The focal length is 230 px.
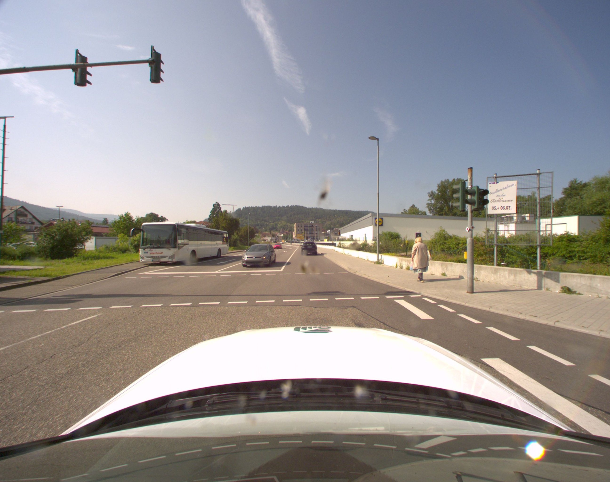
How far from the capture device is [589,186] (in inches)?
1666

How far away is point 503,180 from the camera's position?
8.57 m

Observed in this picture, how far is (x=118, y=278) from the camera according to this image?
402 inches

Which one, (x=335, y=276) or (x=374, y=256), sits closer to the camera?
(x=335, y=276)

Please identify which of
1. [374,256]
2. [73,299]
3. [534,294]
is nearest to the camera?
[534,294]

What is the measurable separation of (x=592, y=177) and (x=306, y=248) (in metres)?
57.1

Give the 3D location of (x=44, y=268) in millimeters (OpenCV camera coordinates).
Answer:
(-13211, 1421, 11379)

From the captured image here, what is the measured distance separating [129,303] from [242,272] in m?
6.03

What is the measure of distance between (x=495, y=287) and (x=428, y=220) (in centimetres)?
5392

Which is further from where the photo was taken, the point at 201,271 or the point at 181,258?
the point at 181,258

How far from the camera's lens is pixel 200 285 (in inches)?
332

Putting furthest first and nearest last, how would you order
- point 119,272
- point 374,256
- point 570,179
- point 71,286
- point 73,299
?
point 570,179 → point 374,256 → point 119,272 → point 71,286 → point 73,299

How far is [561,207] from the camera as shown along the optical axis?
53.7m

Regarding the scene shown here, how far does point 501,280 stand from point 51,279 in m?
16.6

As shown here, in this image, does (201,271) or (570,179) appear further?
(570,179)

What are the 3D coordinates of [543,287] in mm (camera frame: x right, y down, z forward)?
(6594, 1338, 6429)

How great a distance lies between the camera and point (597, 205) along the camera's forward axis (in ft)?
137

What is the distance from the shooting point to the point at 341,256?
21592 mm

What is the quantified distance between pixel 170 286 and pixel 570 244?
27651 millimetres

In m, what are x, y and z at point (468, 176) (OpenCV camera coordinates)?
(4.50, -1.77, 6.45)

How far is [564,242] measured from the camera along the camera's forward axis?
60.1 feet

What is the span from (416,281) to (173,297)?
7.93m

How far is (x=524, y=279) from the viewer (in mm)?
6830
